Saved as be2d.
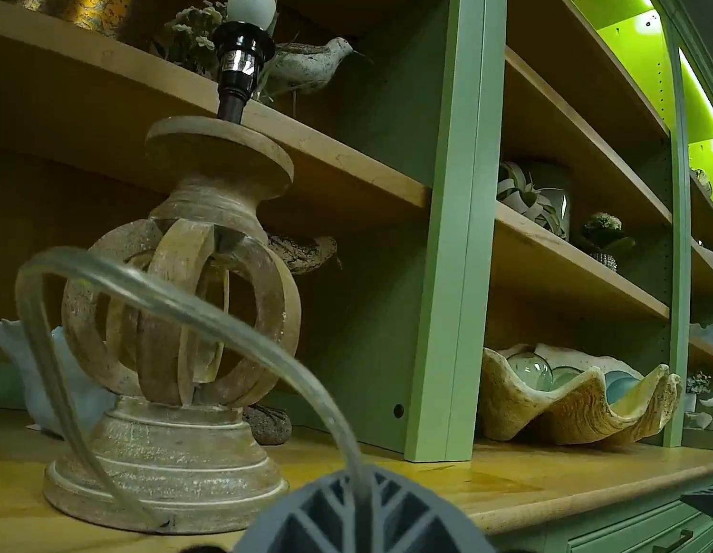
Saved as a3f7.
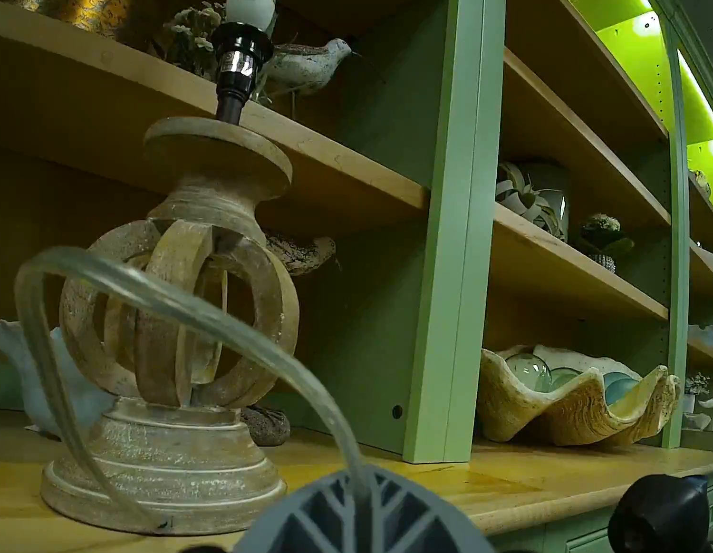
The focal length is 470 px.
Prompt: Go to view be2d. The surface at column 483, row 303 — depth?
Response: It's 577 mm away.

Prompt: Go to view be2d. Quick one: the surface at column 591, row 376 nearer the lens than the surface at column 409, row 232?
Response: nope

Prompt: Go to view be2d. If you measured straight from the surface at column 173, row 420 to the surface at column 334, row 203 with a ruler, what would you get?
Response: Somewhere around 385 mm.

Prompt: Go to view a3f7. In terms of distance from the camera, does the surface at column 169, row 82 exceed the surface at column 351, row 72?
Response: nope

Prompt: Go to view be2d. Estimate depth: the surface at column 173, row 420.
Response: Close to 236 mm.

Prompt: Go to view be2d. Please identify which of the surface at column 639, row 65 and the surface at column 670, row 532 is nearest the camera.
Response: That's the surface at column 670, row 532.

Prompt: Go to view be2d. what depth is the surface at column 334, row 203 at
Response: I'd estimate 576 mm.

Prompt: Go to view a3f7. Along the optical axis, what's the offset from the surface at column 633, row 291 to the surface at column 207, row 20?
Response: Approximately -416 mm.

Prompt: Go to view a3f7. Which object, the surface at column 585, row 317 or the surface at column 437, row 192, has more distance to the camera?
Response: The surface at column 585, row 317 is further away.

